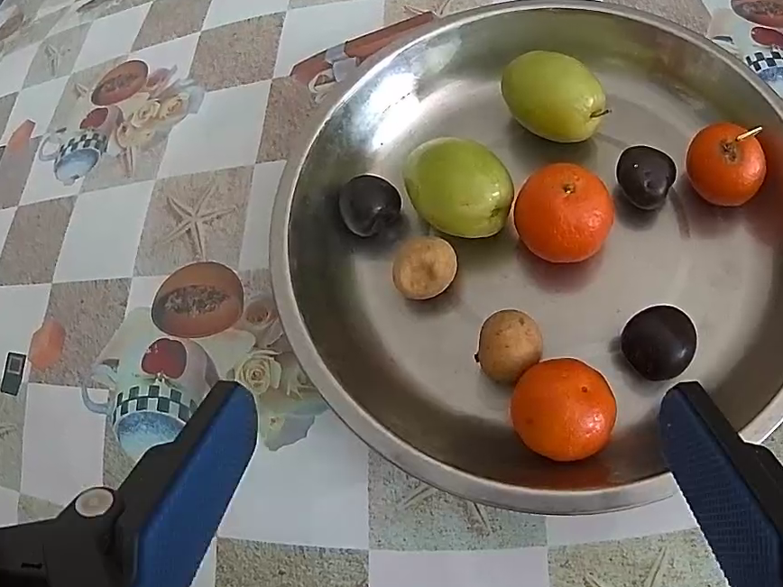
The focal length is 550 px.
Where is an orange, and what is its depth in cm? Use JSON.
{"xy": [564, 405], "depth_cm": 17.4}
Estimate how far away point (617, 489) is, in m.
0.156
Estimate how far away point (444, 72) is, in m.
0.271
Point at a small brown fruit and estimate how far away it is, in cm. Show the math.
Pixel: (509, 343)
Edge pixels: (505, 382), (515, 310)
Span in pixels = sqrt((515 - 505)^2 + (382 - 310)^2) = 73 px
Physical span ≈ 2.7 cm
Distance = focal length * physical span / span in pixels = 550 * 2.7 / 73 = 20.3 cm
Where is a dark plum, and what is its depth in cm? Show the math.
Pixel: (368, 206)
Edge pixels: (341, 218), (396, 189)
Span in pixels = sqrt((396 - 341)^2 + (218 - 189)^2) = 62 px
Physical span ≈ 2.7 cm
Distance = focal length * physical span / span in pixels = 550 * 2.7 / 62 = 24.0 cm
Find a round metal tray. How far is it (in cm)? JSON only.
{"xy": [754, 274], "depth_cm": 21.2}
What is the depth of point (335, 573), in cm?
18.0
